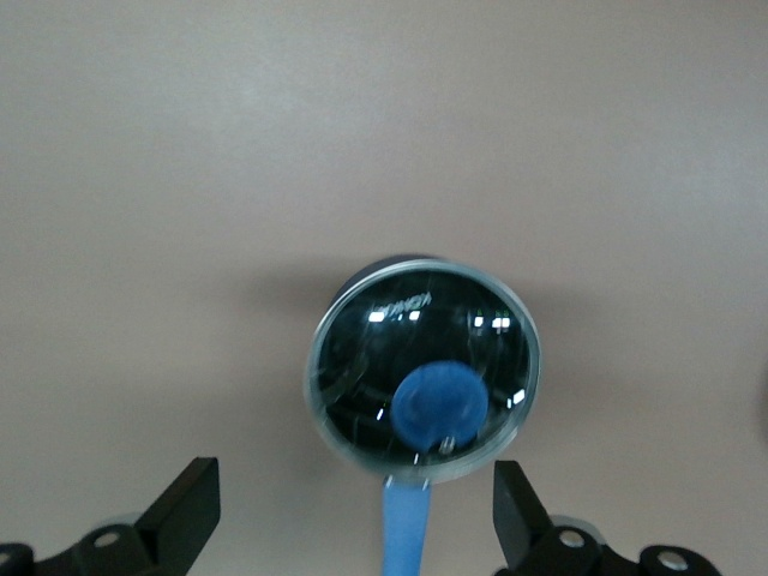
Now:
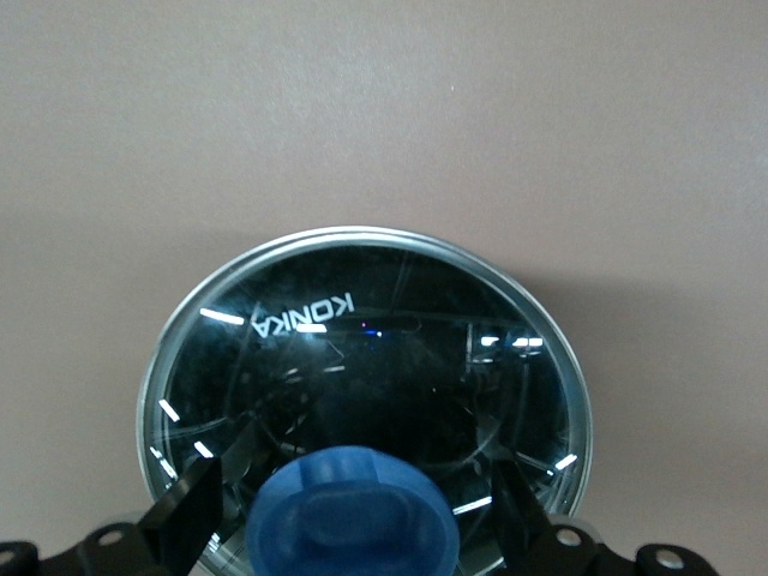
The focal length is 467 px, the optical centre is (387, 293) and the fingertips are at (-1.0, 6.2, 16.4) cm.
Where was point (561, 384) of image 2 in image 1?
[526, 341]
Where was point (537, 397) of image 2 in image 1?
[512, 350]
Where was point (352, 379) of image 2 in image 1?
[427, 339]
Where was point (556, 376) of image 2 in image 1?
[524, 337]
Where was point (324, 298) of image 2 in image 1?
[415, 295]
